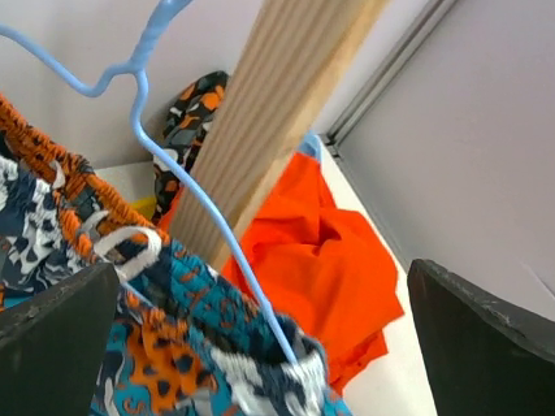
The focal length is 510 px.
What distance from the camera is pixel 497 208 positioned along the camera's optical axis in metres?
0.803

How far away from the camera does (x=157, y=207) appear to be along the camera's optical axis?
63.8 cm

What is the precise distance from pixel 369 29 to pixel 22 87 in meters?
0.478

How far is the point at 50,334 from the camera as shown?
0.102 m

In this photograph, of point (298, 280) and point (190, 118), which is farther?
point (190, 118)

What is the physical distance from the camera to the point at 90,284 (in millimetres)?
125

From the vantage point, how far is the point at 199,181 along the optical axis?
288 mm

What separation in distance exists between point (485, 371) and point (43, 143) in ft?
0.784

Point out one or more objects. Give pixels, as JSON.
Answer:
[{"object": "light blue wire hanger", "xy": [151, 35]}]

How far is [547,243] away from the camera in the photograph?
750 millimetres

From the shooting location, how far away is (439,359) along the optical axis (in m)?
0.124

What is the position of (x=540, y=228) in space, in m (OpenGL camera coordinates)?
(0.394, -0.031, -0.755)

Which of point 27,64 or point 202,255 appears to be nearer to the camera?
point 202,255

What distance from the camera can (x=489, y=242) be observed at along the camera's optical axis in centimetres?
82.4

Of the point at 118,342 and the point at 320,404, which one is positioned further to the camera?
the point at 118,342

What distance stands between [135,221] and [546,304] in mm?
711

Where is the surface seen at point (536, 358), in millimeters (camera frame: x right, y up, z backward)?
(42, -24, -81)

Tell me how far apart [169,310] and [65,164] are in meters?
0.095
